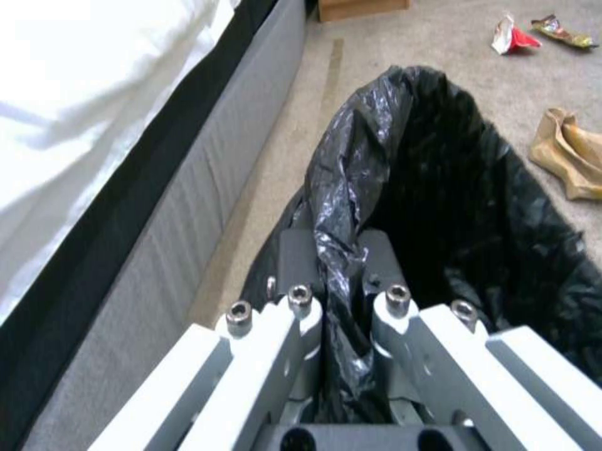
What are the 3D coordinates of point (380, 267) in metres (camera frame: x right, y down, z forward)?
(0.028, 0.012, 0.109)

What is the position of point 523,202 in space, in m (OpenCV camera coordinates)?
(0.144, -0.010, 0.196)

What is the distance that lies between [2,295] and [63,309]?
72 millimetres

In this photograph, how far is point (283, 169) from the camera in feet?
2.54

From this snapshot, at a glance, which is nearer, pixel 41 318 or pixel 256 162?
pixel 41 318

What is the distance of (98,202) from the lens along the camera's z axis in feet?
1.11

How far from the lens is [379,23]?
128.9 cm

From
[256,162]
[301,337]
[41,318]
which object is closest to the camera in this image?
[301,337]

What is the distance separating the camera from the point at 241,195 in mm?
740

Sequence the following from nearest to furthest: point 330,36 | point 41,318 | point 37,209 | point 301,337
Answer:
point 301,337 → point 37,209 → point 41,318 → point 330,36

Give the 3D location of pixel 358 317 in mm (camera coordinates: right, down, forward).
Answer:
(19, 24, 102)

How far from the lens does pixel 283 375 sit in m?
0.08

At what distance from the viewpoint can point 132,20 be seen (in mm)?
327

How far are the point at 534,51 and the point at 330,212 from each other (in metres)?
1.12

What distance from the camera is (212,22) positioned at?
1.698ft

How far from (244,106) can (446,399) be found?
28.19 inches

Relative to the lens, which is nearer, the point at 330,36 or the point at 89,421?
the point at 89,421

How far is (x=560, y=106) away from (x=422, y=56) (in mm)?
423

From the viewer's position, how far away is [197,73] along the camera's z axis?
0.55 metres

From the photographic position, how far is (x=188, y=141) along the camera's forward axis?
1.716ft

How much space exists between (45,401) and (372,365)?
1.108ft

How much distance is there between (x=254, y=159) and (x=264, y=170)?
0.04 meters

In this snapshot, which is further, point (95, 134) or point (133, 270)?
point (133, 270)
